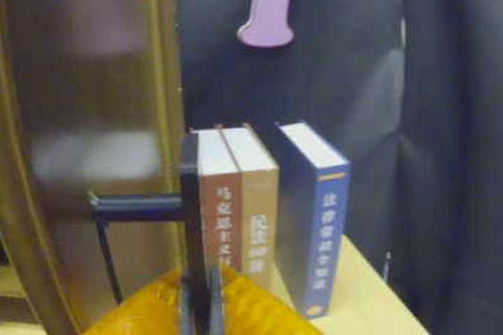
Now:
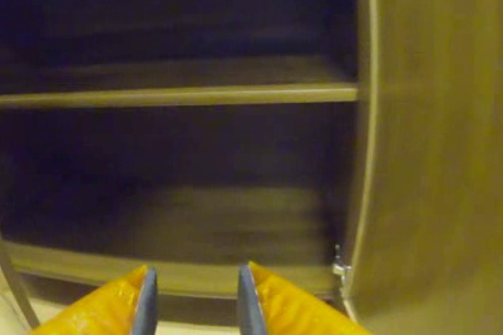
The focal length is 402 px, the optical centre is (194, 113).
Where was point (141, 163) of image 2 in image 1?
hidden
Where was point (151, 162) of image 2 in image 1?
hidden
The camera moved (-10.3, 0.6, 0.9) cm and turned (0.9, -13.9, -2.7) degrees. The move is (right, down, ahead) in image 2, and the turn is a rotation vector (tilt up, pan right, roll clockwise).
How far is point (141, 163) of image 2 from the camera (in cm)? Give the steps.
Match in image 1: hidden, so can't triangulate
Depth ≈ 77.9 cm
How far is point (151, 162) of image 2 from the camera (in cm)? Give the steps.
Match in image 1: hidden, so can't triangulate
Depth ≈ 77.4 cm
